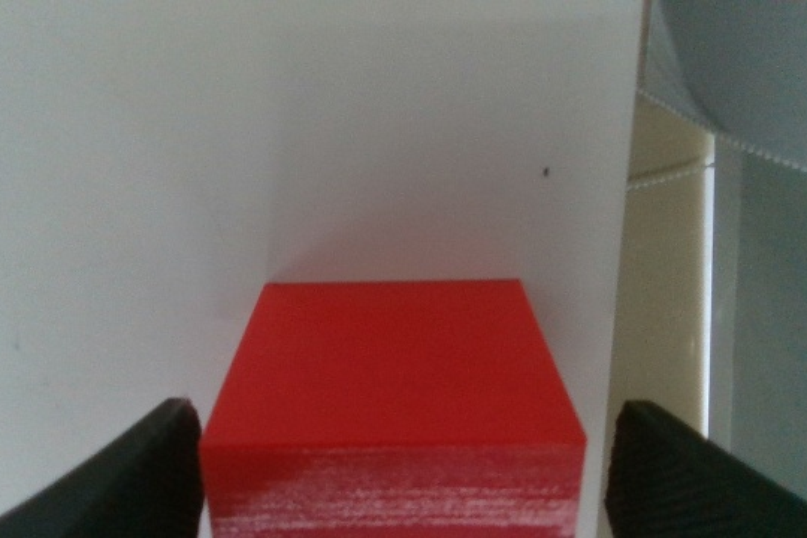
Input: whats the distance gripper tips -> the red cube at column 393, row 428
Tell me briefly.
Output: About 3 cm straight-line.
